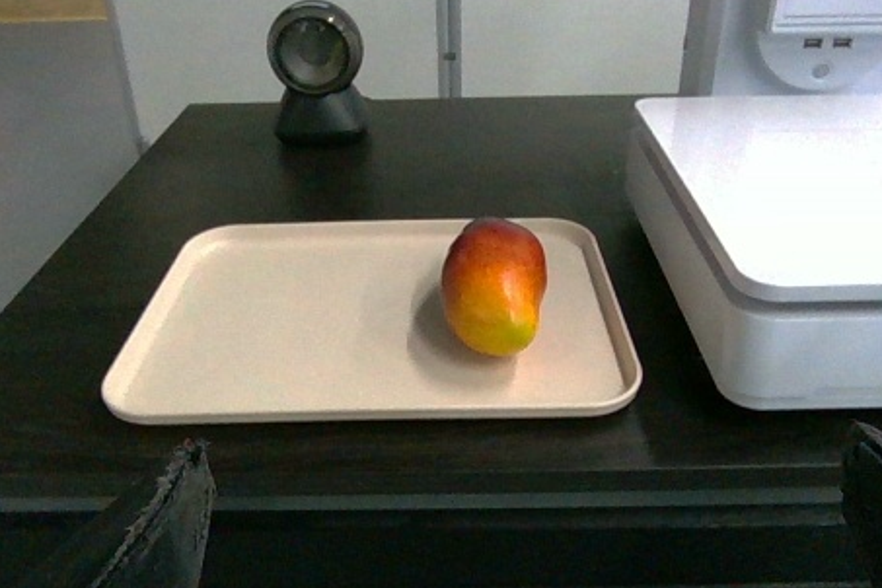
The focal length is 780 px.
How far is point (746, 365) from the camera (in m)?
0.387
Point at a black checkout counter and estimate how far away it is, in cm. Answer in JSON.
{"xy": [28, 396], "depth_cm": 44.8}
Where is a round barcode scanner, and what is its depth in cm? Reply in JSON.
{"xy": [316, 73], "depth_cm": 75.8}
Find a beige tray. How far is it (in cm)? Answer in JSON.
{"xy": [296, 345], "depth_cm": 48.2}
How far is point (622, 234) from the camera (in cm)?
59.2
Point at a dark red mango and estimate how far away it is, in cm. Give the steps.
Location: (493, 287)
Endpoints: (442, 288), (546, 288)
Size in pixels = 546 − 442 = 104 px
Actual size ≈ 6.0 cm
Distance from the camera = focal length × actual size / size in pixels = 780 × 6.0 / 104 = 45.0 cm
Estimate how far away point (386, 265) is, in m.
0.562
